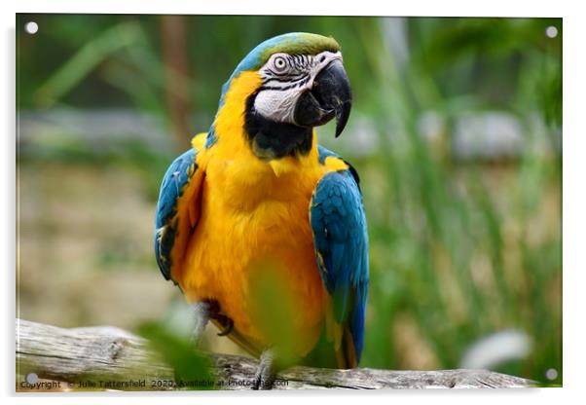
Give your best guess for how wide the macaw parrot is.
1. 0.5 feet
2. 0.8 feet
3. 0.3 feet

2

